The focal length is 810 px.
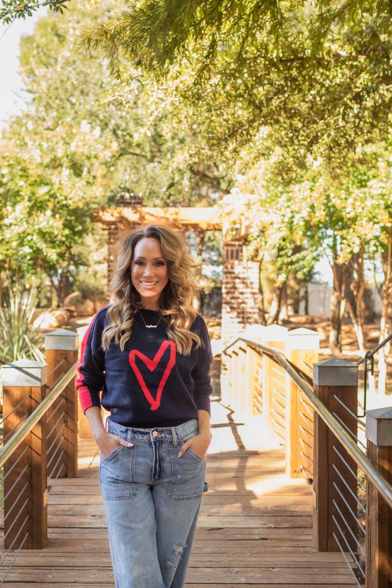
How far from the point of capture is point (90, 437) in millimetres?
7621

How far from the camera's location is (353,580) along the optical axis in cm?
391

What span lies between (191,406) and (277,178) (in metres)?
7.85

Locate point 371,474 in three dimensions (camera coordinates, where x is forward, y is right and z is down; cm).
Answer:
(281, 61, 62)

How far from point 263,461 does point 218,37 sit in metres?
3.51

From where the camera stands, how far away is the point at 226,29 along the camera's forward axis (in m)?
4.87

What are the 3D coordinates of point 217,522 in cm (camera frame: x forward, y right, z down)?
(484, 13, 138)

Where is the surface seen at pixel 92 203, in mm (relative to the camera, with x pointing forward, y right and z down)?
(17433, -2207, -1930)

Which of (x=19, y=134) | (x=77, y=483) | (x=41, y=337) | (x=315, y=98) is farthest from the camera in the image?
(x=19, y=134)

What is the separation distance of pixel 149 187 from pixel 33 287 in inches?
190

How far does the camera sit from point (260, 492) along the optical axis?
550cm

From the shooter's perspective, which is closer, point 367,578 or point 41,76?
point 367,578

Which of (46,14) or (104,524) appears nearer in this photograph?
(104,524)

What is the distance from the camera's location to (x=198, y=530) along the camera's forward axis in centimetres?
471

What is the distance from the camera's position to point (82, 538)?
4.54 meters

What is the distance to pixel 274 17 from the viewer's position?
3.72m

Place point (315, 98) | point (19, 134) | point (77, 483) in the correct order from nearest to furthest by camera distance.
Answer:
1. point (77, 483)
2. point (315, 98)
3. point (19, 134)

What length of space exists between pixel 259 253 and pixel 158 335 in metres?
12.9

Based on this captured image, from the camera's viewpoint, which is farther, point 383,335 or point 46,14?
point 46,14

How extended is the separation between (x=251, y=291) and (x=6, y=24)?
1080 cm

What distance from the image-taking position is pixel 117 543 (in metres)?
2.50

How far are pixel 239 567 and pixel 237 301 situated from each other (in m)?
10.6

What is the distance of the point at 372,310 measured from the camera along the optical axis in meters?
27.6
